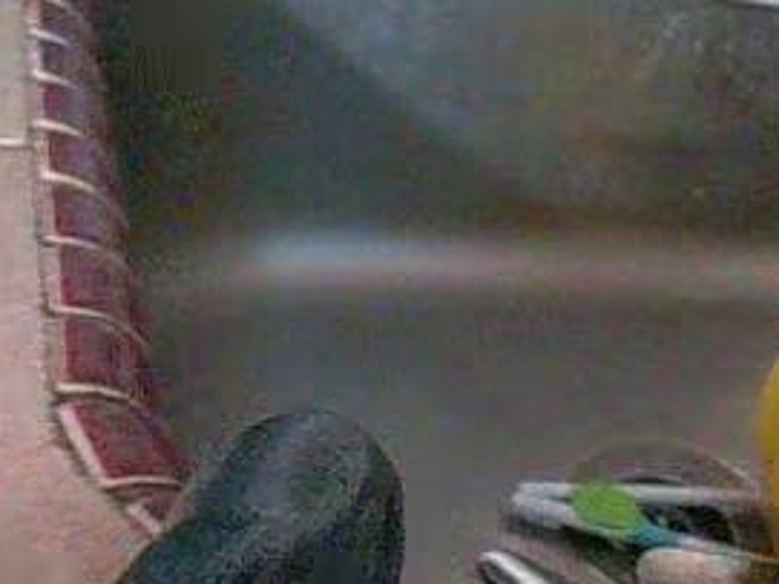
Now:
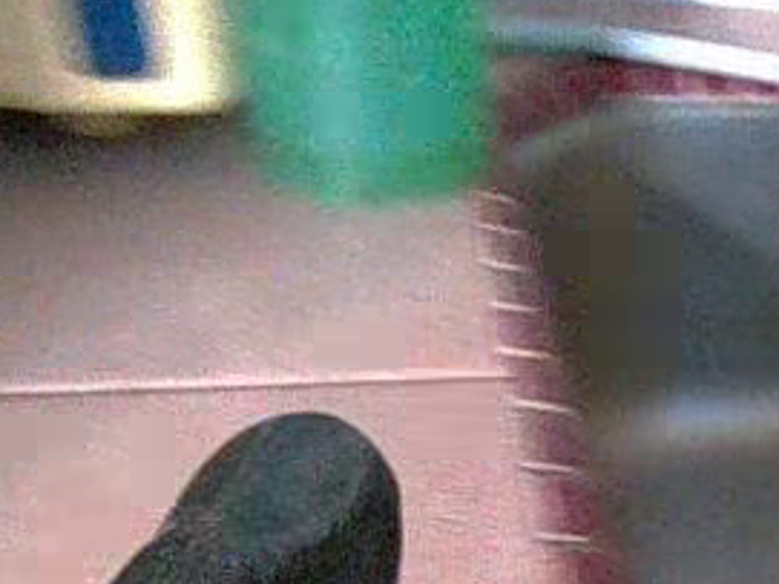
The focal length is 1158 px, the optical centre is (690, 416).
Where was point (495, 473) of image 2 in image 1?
[2, 241]
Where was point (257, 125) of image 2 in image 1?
out of view
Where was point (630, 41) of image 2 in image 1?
out of view
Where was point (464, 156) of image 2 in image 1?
out of view
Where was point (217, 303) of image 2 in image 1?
out of view
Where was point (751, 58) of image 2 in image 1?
out of view
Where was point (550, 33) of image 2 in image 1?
out of view
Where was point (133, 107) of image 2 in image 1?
out of view
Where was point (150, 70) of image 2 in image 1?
out of view
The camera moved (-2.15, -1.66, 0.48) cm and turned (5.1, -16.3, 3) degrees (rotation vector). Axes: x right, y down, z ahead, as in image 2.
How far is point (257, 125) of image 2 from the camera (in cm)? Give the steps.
In image 1: out of view, so can't triangulate
Estimated depth ≈ 28.5 cm
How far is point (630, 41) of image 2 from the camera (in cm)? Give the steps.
In image 1: out of view, so can't triangulate
Estimated depth ≈ 39.6 cm
